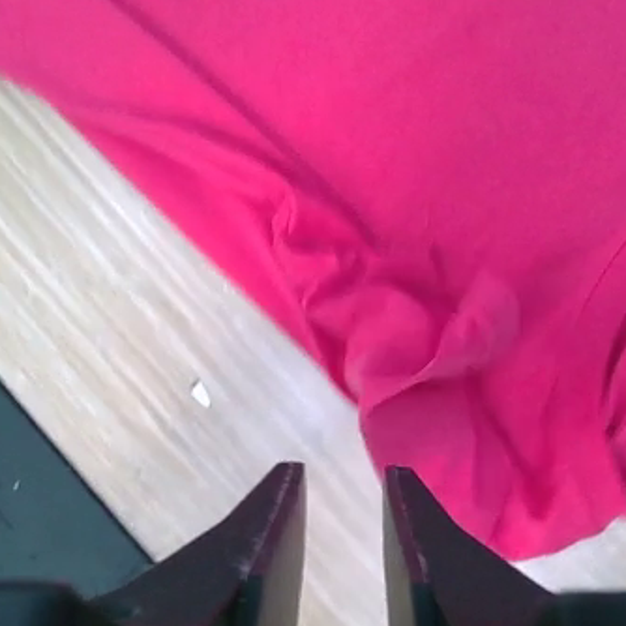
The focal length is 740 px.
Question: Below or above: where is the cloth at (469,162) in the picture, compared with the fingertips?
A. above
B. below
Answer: A

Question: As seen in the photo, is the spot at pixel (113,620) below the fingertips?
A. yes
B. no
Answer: A

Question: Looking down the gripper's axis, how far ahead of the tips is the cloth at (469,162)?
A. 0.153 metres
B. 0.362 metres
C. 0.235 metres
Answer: C

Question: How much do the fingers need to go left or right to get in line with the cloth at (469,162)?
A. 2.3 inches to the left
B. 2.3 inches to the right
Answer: B

